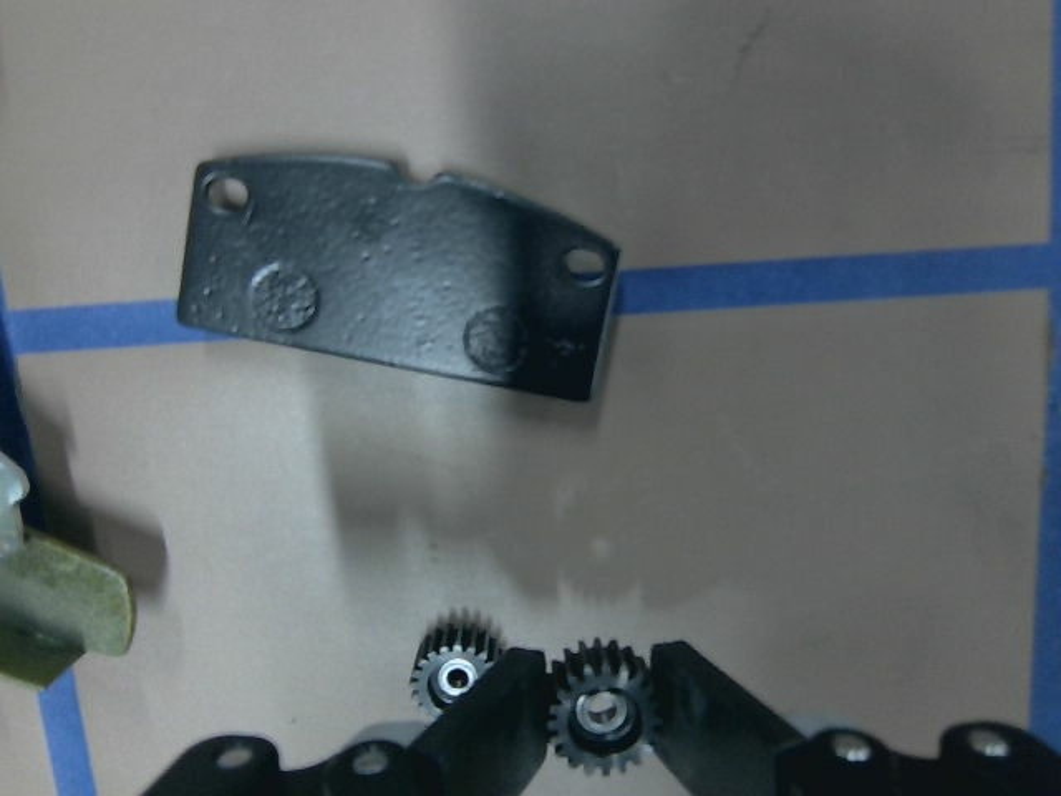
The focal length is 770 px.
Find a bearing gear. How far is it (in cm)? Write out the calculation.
Pixel: (602, 713)
Edges: (552, 706), (652, 706)
Span in the image = 652 - 552 = 100 px
True span: about 1.8 cm
Depth = focal length * true span / span in the image = 770 * 1.8 / 100 = 13.9 cm
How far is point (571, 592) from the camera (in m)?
0.18
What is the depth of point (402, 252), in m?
0.16
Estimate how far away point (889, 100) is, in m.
0.16
